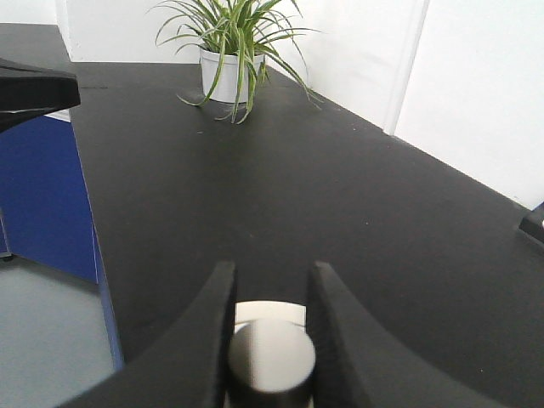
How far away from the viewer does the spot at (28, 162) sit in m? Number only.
1.284
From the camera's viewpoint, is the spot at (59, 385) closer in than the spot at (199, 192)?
no
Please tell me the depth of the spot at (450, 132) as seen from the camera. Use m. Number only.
0.929
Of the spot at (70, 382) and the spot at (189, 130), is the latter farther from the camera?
no
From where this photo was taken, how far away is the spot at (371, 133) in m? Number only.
1.067
